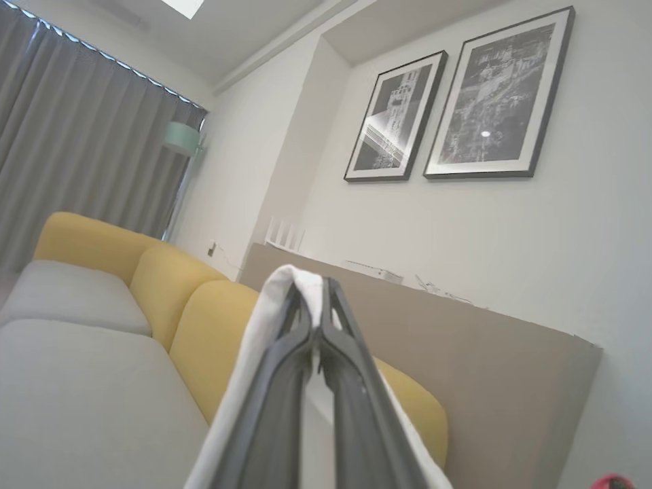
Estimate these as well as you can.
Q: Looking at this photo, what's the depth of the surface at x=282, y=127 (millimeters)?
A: 2001 millimeters
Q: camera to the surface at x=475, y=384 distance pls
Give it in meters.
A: 0.770 meters
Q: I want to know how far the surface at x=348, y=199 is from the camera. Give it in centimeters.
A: 176.4 centimeters
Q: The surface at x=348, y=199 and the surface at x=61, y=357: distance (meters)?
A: 1.358 meters
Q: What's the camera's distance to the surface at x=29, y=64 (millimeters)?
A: 2586 millimeters
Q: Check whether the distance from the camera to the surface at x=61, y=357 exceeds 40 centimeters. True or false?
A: true
